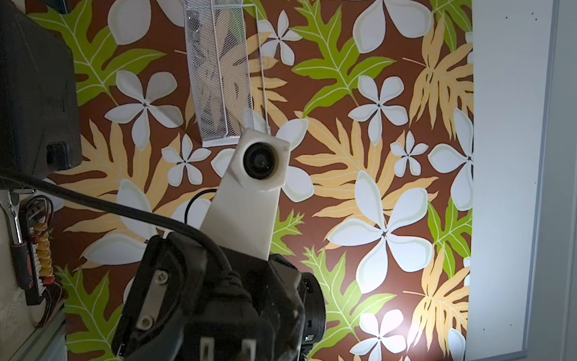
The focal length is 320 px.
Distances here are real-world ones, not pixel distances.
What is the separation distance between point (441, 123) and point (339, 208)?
31.9cm

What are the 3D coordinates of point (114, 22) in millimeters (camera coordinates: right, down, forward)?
(-334, -281, 591)

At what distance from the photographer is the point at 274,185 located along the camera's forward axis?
0.205 metres

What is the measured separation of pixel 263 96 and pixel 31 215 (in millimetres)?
458

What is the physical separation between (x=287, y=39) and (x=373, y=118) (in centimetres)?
25.1

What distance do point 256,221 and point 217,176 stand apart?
474 millimetres

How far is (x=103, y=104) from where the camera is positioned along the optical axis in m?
0.590

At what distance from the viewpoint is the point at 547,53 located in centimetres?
95.1

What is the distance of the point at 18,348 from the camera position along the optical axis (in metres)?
0.412

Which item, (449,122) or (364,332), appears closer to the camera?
(364,332)

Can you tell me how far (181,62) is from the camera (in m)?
0.631

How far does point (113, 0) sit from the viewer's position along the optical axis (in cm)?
59.0

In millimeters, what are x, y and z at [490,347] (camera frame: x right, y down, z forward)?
(549, 433, 953)

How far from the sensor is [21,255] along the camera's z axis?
410 mm

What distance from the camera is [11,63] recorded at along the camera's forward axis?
31.4cm

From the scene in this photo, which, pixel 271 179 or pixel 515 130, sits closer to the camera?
pixel 271 179
